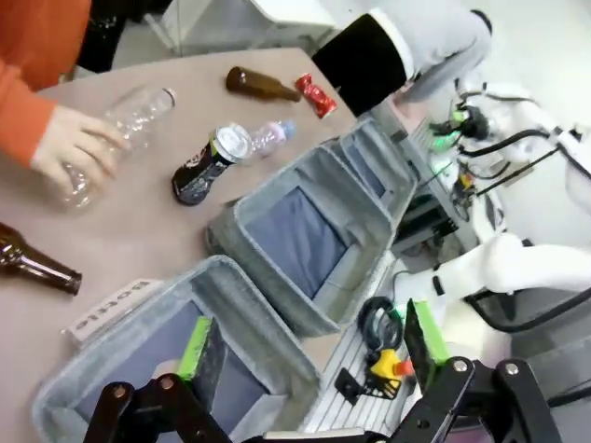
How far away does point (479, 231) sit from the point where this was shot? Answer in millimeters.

1829

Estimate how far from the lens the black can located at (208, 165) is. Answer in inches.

16.1

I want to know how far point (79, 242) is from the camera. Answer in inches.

13.4

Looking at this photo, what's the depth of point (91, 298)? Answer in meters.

0.326

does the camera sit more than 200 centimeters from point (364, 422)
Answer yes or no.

No

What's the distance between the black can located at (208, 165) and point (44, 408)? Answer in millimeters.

331

